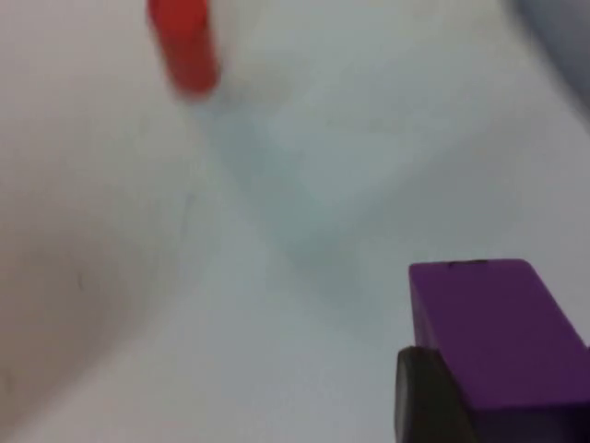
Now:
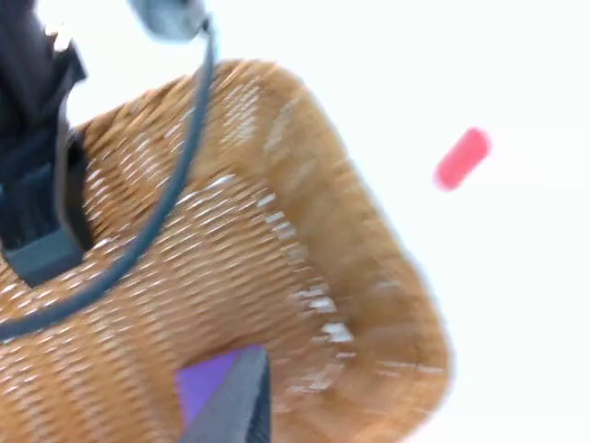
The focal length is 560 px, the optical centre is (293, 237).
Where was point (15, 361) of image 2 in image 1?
out of view
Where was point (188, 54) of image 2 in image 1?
out of view
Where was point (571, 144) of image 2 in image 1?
out of view
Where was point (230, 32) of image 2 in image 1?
out of view
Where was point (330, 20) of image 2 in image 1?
out of view
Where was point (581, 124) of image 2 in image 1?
out of view
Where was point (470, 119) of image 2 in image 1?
out of view
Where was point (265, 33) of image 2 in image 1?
out of view
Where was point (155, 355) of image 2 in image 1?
out of view
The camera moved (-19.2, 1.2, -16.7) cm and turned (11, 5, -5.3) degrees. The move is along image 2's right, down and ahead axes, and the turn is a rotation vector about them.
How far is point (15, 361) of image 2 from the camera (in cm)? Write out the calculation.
Match in image 1: out of view, so can't triangulate
Depth ≈ 38.0 cm
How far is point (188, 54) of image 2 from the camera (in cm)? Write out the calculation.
Match in image 1: out of view, so can't triangulate
Depth ≈ 49.7 cm
